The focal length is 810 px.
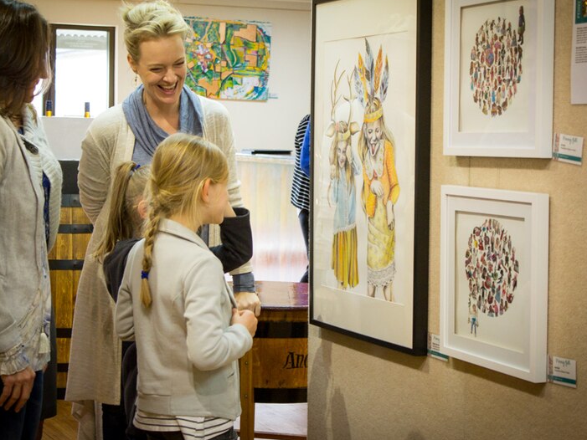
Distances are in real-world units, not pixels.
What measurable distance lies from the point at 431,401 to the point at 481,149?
0.72 metres

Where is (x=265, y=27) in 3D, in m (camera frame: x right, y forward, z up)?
(-0.31, 8.81, 2.09)

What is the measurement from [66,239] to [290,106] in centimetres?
525

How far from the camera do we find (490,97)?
198cm

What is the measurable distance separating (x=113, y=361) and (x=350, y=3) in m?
1.25

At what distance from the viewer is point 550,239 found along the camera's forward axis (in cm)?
188

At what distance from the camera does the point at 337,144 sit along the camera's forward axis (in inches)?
97.3

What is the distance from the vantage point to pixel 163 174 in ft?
5.98

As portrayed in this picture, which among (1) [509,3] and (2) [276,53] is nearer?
(1) [509,3]

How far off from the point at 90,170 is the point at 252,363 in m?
1.10

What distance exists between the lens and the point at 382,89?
7.55 ft

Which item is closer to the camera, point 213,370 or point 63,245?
point 213,370

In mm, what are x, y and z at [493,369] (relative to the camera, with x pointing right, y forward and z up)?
(488, 2009, -365)

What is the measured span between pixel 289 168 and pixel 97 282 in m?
4.80

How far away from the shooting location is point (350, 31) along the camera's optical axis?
2393 mm

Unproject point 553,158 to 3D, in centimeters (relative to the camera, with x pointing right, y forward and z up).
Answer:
(59, 186, 14)

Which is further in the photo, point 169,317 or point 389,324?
point 389,324

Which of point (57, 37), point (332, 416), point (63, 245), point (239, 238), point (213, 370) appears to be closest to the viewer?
point (213, 370)

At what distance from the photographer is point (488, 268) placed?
2018 millimetres

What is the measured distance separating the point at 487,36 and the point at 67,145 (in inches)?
155

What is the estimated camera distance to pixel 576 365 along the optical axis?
6.05ft

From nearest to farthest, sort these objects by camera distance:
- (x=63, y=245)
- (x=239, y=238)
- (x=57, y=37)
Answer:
(x=239, y=238) < (x=63, y=245) < (x=57, y=37)

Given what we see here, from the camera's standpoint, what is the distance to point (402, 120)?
2.24 m
